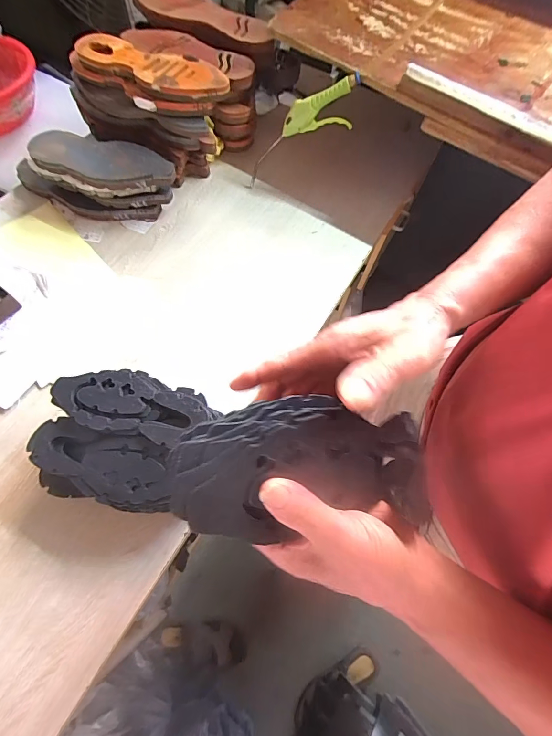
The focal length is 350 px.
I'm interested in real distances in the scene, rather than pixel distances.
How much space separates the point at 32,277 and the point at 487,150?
0.778 meters

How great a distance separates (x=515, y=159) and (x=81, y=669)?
90.1cm

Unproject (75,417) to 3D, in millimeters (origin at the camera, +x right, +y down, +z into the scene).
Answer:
(-244, 60, 430)

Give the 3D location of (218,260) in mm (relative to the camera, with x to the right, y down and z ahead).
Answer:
(-109, -206, 679)

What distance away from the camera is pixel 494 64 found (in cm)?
60.3

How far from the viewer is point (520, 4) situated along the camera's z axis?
2.242 feet

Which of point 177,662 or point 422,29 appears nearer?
point 422,29

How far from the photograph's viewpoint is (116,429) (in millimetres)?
428

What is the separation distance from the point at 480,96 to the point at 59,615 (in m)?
0.913

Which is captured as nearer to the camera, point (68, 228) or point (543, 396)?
point (543, 396)

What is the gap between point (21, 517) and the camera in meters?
0.475

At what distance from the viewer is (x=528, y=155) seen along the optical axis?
52.7 centimetres

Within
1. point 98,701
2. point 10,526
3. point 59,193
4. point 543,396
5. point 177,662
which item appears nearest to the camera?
point 543,396

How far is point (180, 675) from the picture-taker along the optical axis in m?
0.948

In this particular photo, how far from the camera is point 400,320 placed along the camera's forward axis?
247 mm

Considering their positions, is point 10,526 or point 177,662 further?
point 177,662

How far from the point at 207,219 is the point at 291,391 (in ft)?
1.790

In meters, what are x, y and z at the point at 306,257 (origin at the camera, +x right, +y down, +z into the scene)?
(0.060, -0.216, 0.696)

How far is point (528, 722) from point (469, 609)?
2.55 inches

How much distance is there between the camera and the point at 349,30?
61.5 centimetres

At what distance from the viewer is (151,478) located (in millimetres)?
419

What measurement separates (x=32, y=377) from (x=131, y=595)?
0.351m

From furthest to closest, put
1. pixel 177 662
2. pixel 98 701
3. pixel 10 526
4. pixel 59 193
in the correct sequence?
1. pixel 177 662
2. pixel 59 193
3. pixel 98 701
4. pixel 10 526
